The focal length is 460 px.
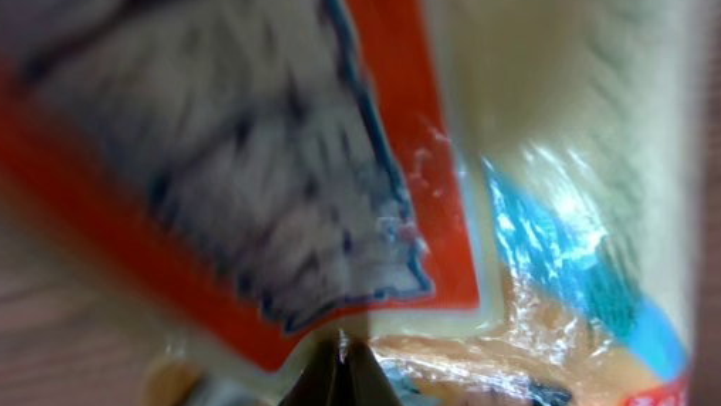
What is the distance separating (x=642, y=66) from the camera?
93mm

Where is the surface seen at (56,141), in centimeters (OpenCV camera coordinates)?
(-6.2, -1.3, 9.0)

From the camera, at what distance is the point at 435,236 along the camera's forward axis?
11.5 centimetres

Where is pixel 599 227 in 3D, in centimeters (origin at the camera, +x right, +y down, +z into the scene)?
(6.1, 0.6, 12.0)

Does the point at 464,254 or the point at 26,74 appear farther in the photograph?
the point at 464,254

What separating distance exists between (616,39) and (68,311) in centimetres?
14.8

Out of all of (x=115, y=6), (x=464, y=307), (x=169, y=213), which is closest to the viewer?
(x=115, y=6)

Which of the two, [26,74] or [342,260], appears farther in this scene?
[342,260]

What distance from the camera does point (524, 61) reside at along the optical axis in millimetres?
92

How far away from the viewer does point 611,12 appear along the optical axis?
8.6 cm

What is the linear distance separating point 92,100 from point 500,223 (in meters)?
0.094

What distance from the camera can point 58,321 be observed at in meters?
0.126

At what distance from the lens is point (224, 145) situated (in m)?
0.094

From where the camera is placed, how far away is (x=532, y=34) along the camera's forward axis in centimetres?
8.8

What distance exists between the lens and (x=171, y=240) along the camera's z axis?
0.108m

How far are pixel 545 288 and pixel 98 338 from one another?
0.422 feet

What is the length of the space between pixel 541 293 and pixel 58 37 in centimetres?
12.7

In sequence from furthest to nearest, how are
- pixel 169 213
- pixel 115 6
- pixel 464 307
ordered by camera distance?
pixel 464 307 → pixel 169 213 → pixel 115 6

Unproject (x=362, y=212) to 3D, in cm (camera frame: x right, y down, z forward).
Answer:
(0.0, 0.2, 10.8)

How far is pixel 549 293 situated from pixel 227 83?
0.331 ft

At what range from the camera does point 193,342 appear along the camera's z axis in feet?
0.430

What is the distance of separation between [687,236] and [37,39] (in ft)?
0.512

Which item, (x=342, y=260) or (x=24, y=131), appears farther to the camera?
(x=342, y=260)
